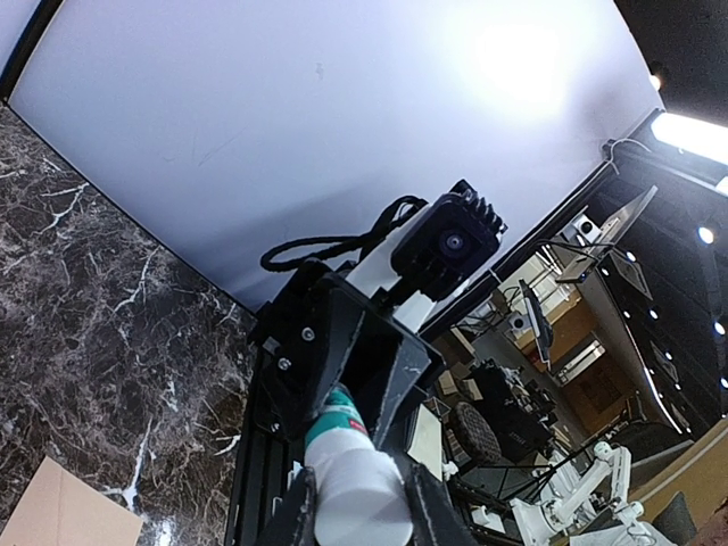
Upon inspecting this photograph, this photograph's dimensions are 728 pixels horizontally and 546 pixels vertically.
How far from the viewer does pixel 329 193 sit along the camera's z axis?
2.212 ft

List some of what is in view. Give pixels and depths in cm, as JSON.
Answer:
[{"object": "envelope", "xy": [63, 513], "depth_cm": 22.3}]

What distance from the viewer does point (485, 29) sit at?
555 millimetres

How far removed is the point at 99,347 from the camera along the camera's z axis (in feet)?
1.26

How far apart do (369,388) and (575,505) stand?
0.95 metres

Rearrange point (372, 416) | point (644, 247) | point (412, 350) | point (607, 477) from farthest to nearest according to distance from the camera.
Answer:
point (644, 247) > point (607, 477) > point (412, 350) > point (372, 416)

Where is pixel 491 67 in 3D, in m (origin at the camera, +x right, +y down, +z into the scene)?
(0.239, -0.360, 0.587)

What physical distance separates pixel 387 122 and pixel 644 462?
2637 millimetres

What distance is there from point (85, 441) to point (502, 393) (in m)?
3.56

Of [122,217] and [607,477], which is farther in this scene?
[607,477]

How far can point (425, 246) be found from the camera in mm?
187

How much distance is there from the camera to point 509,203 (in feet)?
2.31

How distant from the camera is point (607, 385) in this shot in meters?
4.45

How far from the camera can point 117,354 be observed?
0.40 meters

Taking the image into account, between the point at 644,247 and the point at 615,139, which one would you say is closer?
the point at 615,139

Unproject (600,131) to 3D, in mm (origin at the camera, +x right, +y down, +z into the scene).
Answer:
(494, -287, 642)

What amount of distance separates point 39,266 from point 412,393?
45.7 centimetres

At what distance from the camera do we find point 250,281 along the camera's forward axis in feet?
2.43
